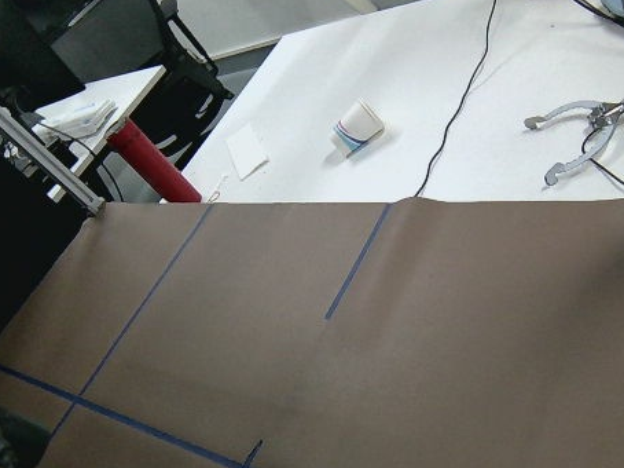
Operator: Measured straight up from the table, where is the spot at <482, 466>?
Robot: 0mm.
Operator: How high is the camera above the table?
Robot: 516mm.
